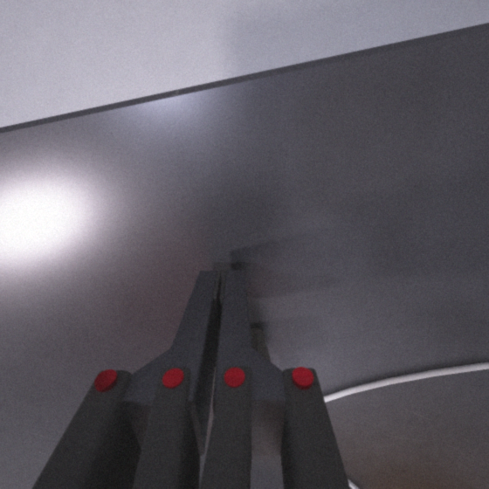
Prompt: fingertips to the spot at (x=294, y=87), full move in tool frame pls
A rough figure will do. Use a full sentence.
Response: Your fingertips get to the spot at (x=294, y=87) if you move the hand 1 inch to the right, 3 inches up and 0 inches forward.

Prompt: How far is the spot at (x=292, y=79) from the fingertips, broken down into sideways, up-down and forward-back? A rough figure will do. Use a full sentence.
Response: The TCP reaches the spot at (x=292, y=79) after a tool-frame translation of 1 inch to the right, 3 inches up and 0 inches forward.

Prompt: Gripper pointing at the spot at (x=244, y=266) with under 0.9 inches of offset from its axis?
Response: Yes

